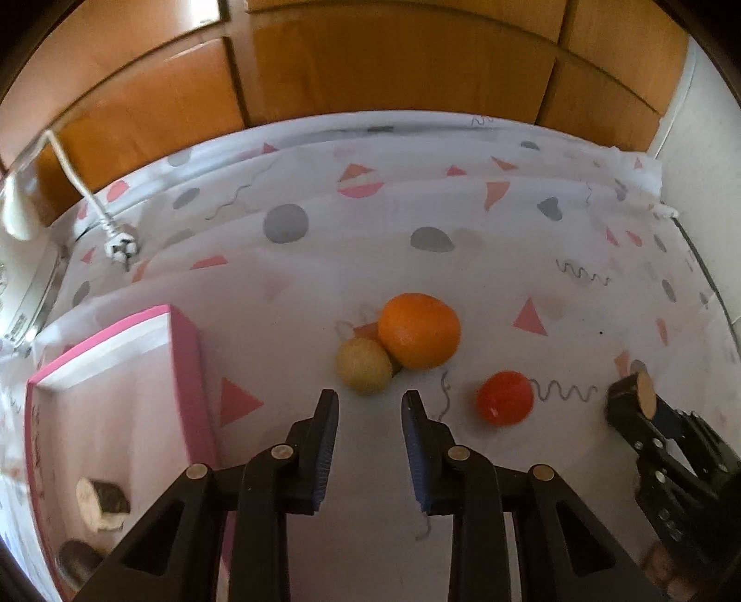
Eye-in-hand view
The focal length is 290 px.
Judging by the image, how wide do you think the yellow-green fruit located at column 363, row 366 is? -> around 0.025 meters
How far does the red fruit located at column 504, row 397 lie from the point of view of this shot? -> around 0.119 meters
